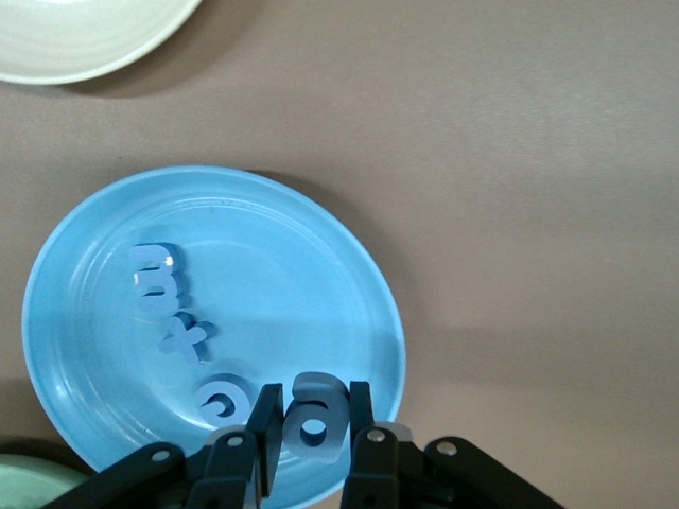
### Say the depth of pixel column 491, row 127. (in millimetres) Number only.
200

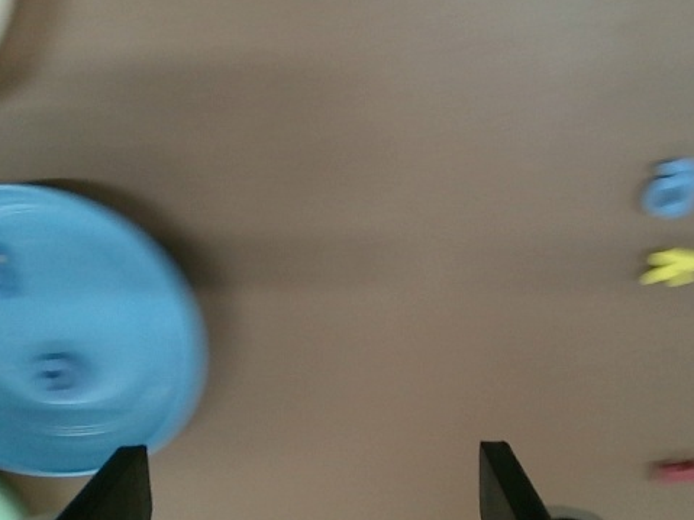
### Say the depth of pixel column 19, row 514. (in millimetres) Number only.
415

